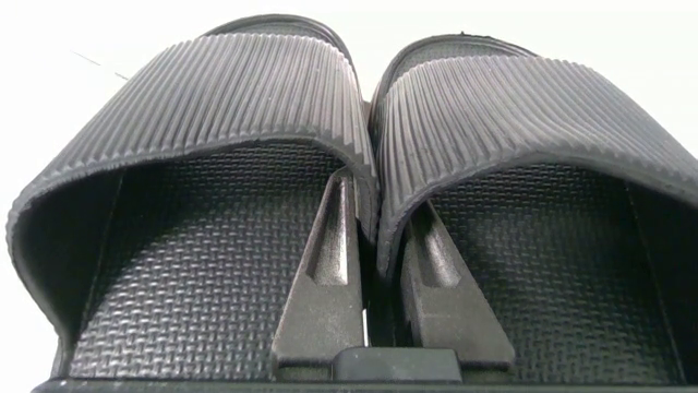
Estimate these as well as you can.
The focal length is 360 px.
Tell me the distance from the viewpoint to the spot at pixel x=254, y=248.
approximately 160 millimetres

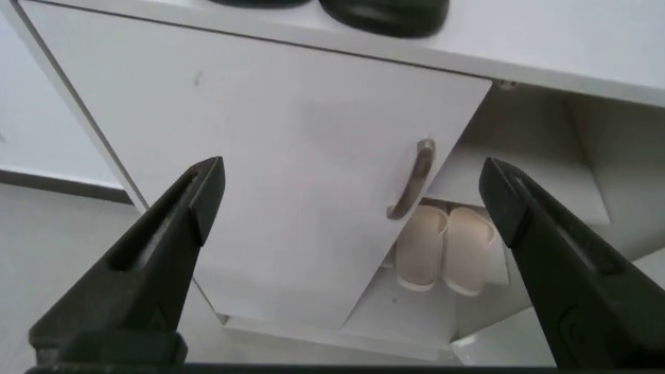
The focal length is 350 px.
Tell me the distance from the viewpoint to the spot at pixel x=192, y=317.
approximately 859 millimetres

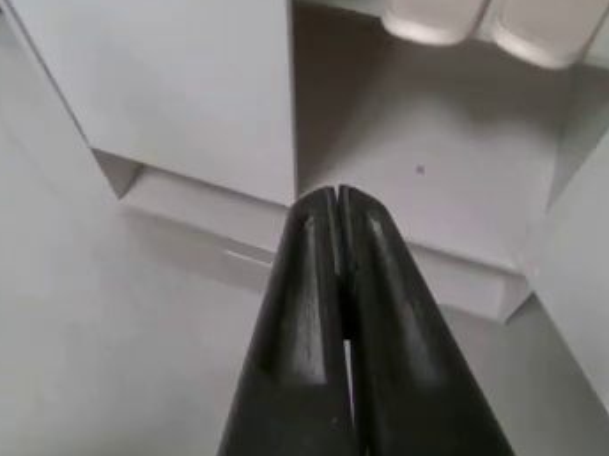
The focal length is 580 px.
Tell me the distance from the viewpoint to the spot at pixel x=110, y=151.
approximately 789 millimetres

